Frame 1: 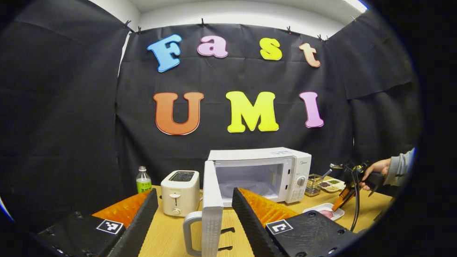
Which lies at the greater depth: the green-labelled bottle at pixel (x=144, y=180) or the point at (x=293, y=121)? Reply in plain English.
Of the green-labelled bottle at pixel (x=144, y=180) and the point at (x=293, y=121), the one sitting further away is the point at (x=293, y=121).

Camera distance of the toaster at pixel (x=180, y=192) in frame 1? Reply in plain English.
From where the picture was taken, the toaster at pixel (x=180, y=192) in frame 1 is about 41.7 cm away.

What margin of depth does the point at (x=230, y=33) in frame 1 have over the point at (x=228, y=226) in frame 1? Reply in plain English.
Taking the point at (x=228, y=226) in frame 1 as the reference, the point at (x=230, y=33) in frame 1 is farther away by 57.2 cm.

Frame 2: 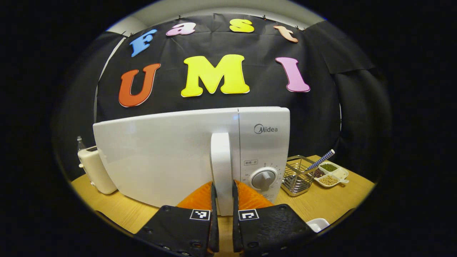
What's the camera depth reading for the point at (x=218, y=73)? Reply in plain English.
Measured from the camera, the point at (x=218, y=73) is 52.5 cm away.

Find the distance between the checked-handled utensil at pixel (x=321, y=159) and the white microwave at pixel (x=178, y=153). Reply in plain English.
The checked-handled utensil at pixel (x=321, y=159) and the white microwave at pixel (x=178, y=153) sit about 28.2 cm from each other.

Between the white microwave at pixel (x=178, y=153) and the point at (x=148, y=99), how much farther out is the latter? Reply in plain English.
The depth of the point at (x=148, y=99) exceeds that of the white microwave at pixel (x=178, y=153) by 34.3 cm.

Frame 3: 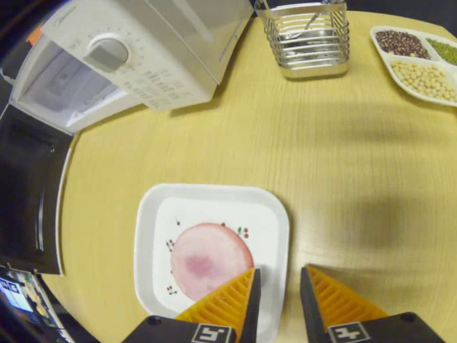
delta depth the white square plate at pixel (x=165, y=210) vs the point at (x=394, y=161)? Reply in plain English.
The extra depth of the white square plate at pixel (x=165, y=210) over the point at (x=394, y=161) is 8.3 cm.

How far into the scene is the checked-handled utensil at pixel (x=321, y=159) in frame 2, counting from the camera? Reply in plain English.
The distance between the camera and the checked-handled utensil at pixel (x=321, y=159) in frame 2 comes out to 18.2 cm.

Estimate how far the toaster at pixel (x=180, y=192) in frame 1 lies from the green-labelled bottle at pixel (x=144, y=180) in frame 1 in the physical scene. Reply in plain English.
The actual distance between the green-labelled bottle at pixel (x=144, y=180) in frame 1 and the toaster at pixel (x=180, y=192) in frame 1 is close to 16.0 cm.

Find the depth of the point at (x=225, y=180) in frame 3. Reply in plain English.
The point at (x=225, y=180) in frame 3 appears at a camera distance of 18.5 cm.

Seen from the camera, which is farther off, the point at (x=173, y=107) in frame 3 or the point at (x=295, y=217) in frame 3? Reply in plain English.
Between the point at (x=295, y=217) in frame 3 and the point at (x=173, y=107) in frame 3, the one that lies farther from the camera is the point at (x=173, y=107) in frame 3.

